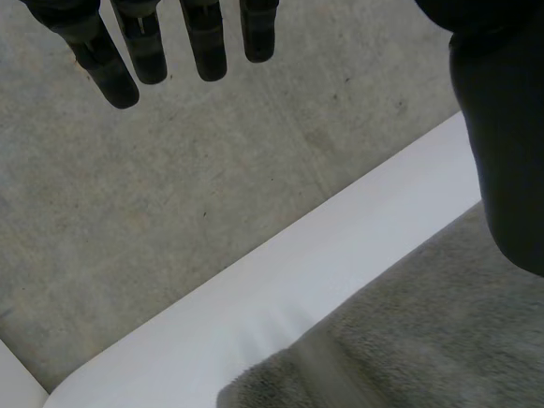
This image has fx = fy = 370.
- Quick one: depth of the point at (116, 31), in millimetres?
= 552
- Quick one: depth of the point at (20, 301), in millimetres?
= 556
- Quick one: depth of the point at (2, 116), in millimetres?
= 525
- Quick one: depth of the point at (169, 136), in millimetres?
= 591
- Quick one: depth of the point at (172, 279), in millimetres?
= 615
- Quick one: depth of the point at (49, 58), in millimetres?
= 533
